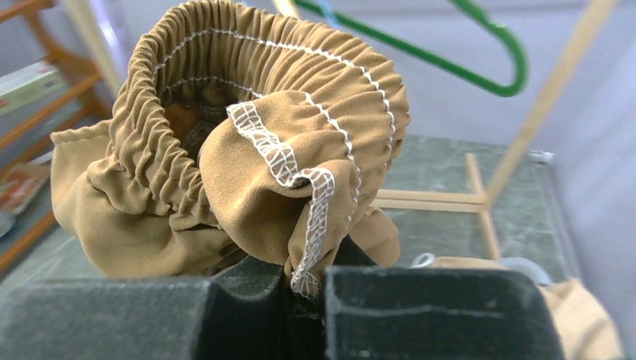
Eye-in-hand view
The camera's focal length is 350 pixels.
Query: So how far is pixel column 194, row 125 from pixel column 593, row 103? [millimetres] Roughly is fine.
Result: 770 mm
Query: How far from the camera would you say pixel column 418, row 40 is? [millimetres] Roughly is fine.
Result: 642 mm
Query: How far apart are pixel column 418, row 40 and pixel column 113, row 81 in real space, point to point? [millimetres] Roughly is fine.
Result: 505 mm
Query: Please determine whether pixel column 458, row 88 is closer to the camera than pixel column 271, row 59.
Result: No
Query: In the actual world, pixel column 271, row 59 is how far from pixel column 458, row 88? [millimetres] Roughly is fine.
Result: 661 mm
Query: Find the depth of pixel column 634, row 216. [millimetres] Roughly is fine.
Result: 521 mm
